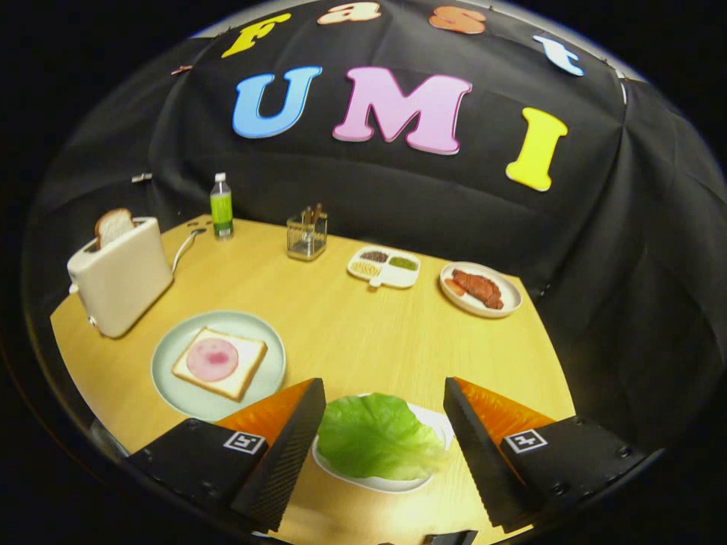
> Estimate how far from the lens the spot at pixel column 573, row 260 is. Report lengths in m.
0.629
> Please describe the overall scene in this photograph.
A light wooden table is set with various foods and kitchen items, including a toaster, a bottle and several dishes. Black fabric hangs behind the table, with large colourful letters attached to it. Two gripper fingers with orange inner surfaces extend into the foreground.
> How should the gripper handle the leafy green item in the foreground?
Grip it gently to avoid tearing it.
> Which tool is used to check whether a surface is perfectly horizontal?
A spirit level.
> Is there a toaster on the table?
Yes, there is.
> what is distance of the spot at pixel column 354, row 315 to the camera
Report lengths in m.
0.418
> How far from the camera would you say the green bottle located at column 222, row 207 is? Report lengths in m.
0.595
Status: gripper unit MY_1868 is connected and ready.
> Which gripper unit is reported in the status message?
The status message reports gripper unit MY_1868.
